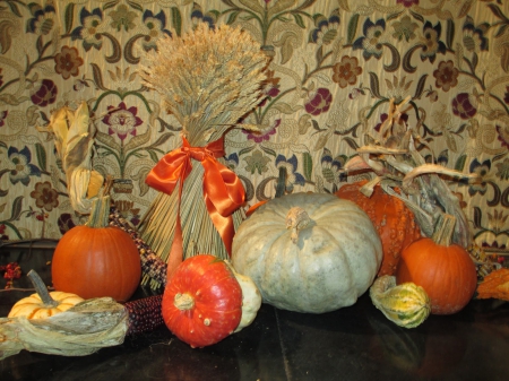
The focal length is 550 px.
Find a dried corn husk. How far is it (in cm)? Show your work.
Pixel: (412, 176)
Endpoints: (380, 128), (469, 243)
Span in the image = √((469 − 380)² + (243 − 128)²) = 145 px
Physical span ≈ 32.4 cm
Depth = focal length × physical span ÷ span in the image = 550 × 32.4 ÷ 145 = 122.9 cm
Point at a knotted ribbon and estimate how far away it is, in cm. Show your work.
Pixel: (214, 189)
Endpoints: (183, 137), (230, 254)
Span in the image = √((230 − 183)² + (254 − 137)²) = 126 px
Physical span ≈ 28.5 cm
Depth = focal length × physical span ÷ span in the image = 550 × 28.5 ÷ 126 = 124.4 cm
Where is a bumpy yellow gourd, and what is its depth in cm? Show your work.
Pixel: (43, 301)
Endpoints: (13, 306), (79, 296)
Span in the image = √((79 − 13)² + (306 − 296)²) = 67 px
Physical span ≈ 12.1 cm
Depth = focal length × physical span ÷ span in the image = 550 × 12.1 ÷ 67 = 99.3 cm
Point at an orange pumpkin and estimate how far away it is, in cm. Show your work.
Pixel: (96, 259)
Endpoints: (93, 206), (118, 301)
Span in the image = √((118 − 93)² + (301 − 206)²) = 98 px
Physical span ≈ 19.9 cm
Depth = focal length × physical span ÷ span in the image = 550 × 19.9 ÷ 98 = 111.7 cm
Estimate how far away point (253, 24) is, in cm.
140.1
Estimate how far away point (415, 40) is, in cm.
141.5
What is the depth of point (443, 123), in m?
1.455
